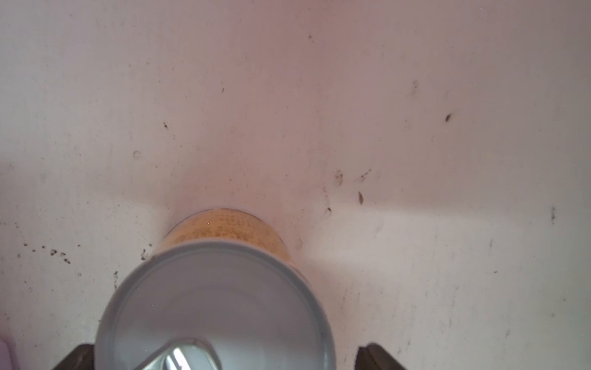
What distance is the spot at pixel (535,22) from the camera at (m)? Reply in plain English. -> 0.165 metres.
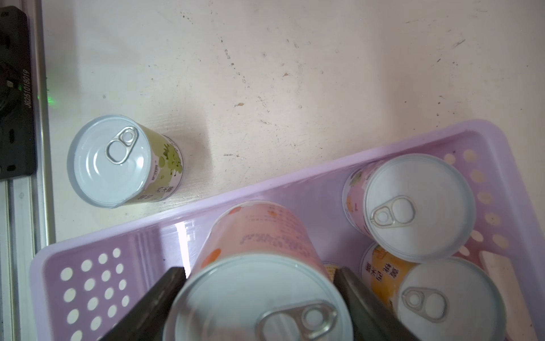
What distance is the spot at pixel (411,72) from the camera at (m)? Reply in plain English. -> 0.220 metres.
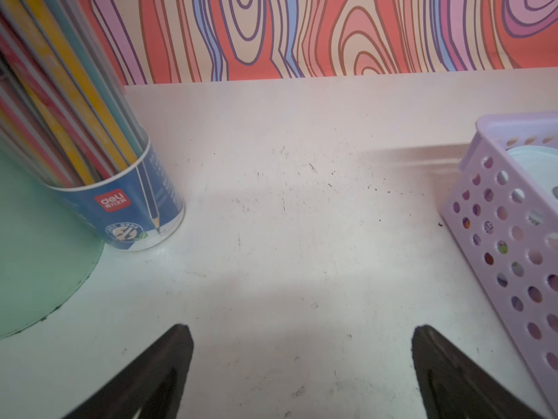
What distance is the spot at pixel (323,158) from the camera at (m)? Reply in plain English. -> 0.261 metres.
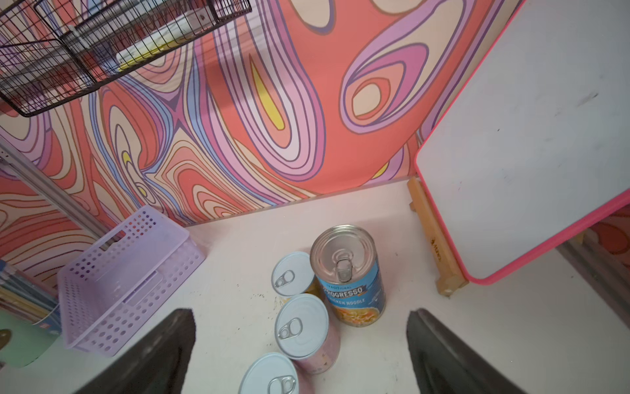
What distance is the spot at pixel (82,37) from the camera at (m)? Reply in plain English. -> 0.393 metres.
